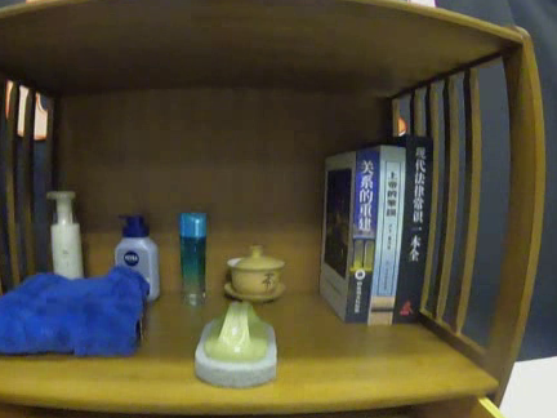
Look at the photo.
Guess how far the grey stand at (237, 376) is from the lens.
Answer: 32.6 centimetres
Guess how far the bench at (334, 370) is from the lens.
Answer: 36.3 centimetres
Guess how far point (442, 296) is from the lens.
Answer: 48.2 centimetres
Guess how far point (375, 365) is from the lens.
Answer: 37.6 centimetres
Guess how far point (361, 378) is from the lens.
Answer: 34.6 centimetres
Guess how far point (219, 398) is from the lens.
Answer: 30.7 centimetres
